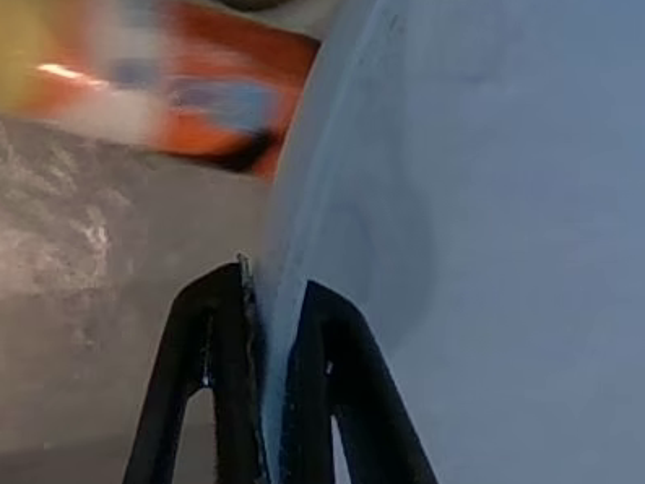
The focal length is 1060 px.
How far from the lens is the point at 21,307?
40.0 cm

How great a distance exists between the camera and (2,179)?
384 millimetres

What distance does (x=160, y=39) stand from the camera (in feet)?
1.179

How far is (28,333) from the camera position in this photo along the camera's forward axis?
404 mm

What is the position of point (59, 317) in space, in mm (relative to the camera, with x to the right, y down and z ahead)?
(-105, 30, 410)

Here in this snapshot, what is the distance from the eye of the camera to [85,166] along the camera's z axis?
0.403 metres

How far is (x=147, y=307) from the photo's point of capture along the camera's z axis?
43.3 cm

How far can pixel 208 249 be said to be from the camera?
1.461ft

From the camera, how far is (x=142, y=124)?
0.369 meters

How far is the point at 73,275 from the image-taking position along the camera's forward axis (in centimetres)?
41.0
